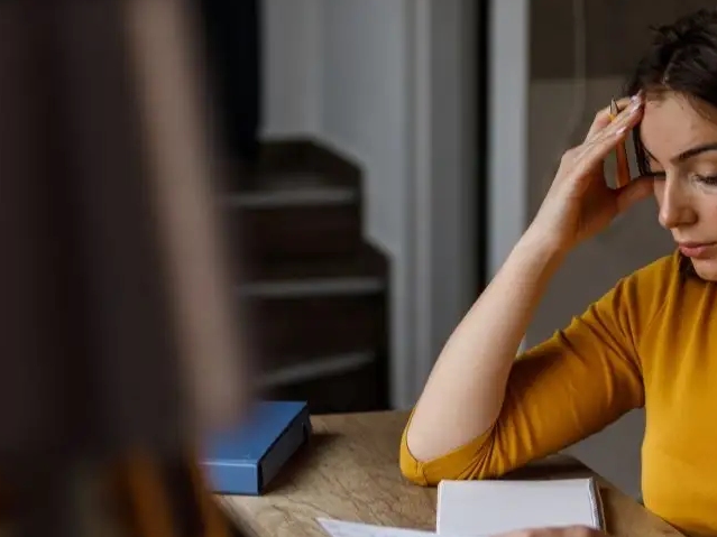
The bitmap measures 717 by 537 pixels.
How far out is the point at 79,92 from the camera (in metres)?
0.31

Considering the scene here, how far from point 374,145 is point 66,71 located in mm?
4332

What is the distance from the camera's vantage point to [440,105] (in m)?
3.90

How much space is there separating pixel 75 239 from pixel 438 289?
3.70 metres

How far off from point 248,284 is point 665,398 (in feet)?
4.51

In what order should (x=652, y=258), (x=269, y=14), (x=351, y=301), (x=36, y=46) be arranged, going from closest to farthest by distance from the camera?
1. (x=36, y=46)
2. (x=652, y=258)
3. (x=351, y=301)
4. (x=269, y=14)

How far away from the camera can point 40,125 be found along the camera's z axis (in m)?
0.31

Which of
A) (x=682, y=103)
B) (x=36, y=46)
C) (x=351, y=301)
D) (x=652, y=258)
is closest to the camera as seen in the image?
(x=36, y=46)

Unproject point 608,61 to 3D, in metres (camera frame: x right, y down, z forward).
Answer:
(0.48, -0.40, 3.35)

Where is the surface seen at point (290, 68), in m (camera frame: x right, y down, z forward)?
(-0.21, -0.62, 5.46)

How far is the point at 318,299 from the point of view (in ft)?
14.5

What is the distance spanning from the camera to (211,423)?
0.31 m

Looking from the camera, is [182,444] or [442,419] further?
[442,419]

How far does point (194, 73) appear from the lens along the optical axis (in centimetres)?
32

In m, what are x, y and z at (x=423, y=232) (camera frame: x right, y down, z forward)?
(0.15, -0.08, 4.03)

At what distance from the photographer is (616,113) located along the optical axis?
161 centimetres

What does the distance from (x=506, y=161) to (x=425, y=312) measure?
599 mm

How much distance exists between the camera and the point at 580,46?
334 cm

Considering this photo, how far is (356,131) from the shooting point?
4935 mm

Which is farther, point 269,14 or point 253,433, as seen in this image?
point 269,14

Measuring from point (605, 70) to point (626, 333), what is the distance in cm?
174

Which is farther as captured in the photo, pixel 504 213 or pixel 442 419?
pixel 504 213

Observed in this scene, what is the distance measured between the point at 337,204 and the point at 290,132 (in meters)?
0.75
